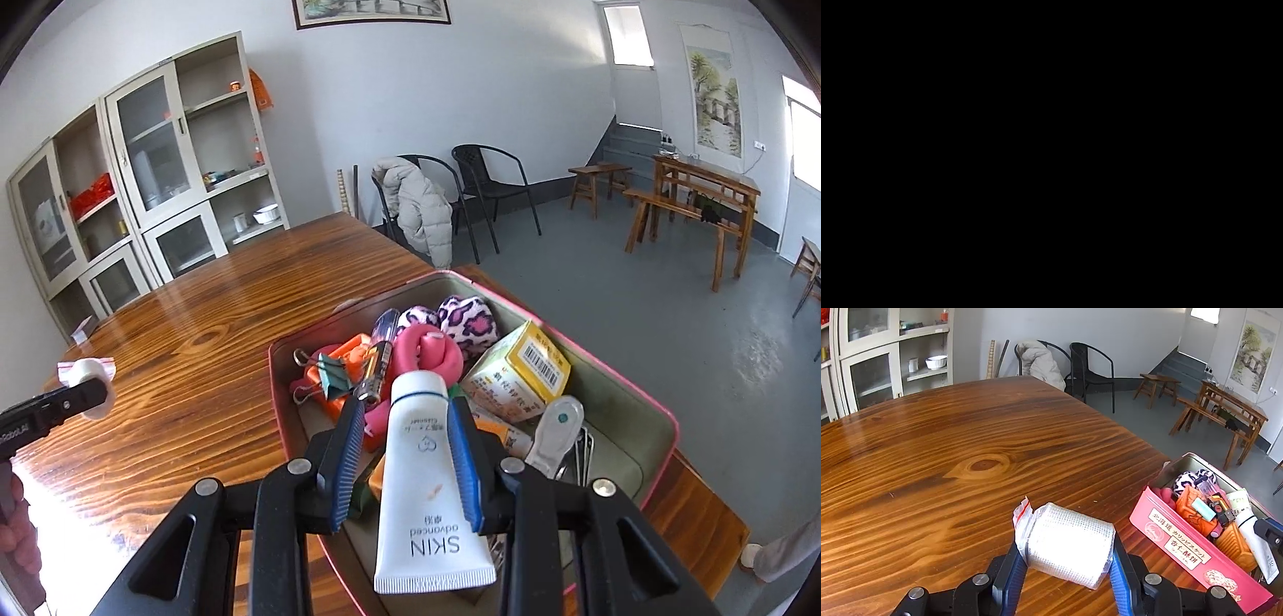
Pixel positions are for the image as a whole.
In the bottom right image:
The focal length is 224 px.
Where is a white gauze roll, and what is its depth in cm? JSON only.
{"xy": [1069, 548], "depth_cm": 9.5}
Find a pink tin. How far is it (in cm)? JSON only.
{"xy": [1190, 550], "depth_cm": 22.0}
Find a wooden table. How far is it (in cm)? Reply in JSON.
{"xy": [919, 478], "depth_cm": 27.8}
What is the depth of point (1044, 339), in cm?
194.6
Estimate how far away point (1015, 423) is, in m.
0.438
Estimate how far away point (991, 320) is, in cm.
149.2
